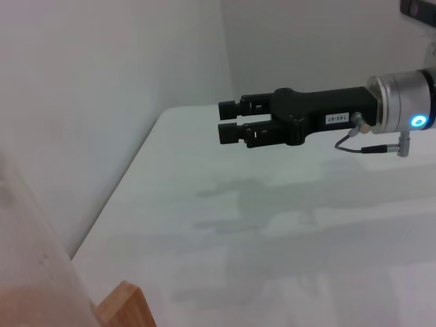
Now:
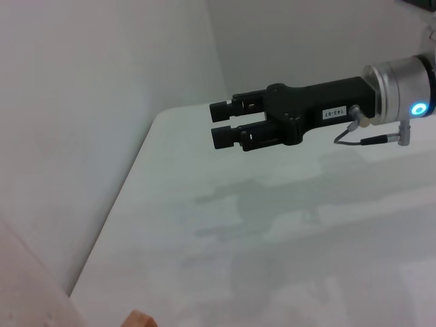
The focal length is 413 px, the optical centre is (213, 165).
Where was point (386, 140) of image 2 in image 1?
[386, 150]
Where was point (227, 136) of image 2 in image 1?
[232, 132]
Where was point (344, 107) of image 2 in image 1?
[347, 114]
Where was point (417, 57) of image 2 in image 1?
[420, 71]
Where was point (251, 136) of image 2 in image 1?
[255, 134]
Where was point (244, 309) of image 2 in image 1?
[235, 300]
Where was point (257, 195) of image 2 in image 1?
[257, 195]
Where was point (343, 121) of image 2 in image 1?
[344, 127]
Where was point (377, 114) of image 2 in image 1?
[378, 122]
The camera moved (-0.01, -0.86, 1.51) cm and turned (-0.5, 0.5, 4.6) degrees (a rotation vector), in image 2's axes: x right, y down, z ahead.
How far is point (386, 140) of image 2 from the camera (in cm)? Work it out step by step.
Same point in image 1: (386, 150)
Lens distortion: small
Without the rotation = (386, 150) rotated by (0.5, -0.5, -4.6) degrees = (380, 133)
Parallax in y = 133 - 140 = -7 px, too small to triangulate
Depth by eye ≈ 37.9 cm
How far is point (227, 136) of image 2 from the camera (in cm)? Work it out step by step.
Same point in image 1: (232, 132)
Lens distortion: small
Without the rotation = (232, 132) rotated by (0.5, -0.5, -4.6) degrees = (226, 127)
Parallax in y = 127 - 136 = -9 px, too small to triangulate
Depth by eye ≈ 34.7 cm
